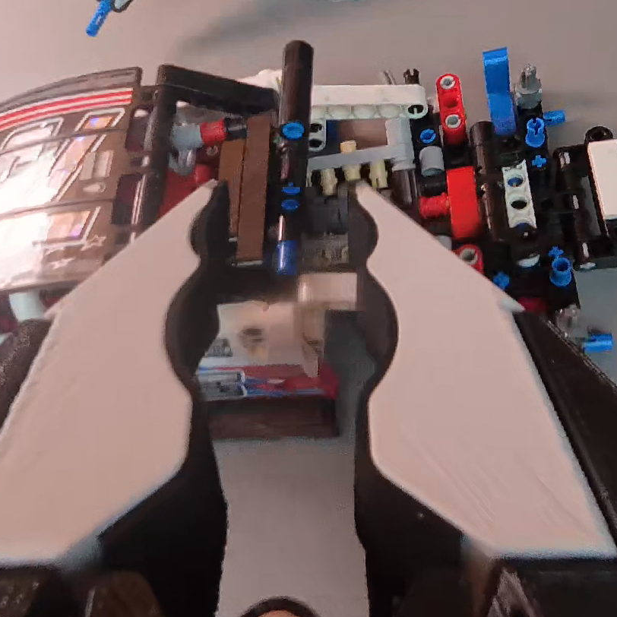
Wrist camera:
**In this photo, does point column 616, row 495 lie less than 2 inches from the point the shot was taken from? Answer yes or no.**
No.

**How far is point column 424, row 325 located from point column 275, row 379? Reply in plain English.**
They're about 3.5 inches apart.

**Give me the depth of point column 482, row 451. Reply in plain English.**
Approximately 3.0 inches.

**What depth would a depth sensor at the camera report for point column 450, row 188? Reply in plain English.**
Point column 450, row 188 sits about 7.2 inches away.

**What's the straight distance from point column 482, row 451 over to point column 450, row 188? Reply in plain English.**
About 4.8 inches apart.

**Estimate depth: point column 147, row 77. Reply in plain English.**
11.1 inches or so.

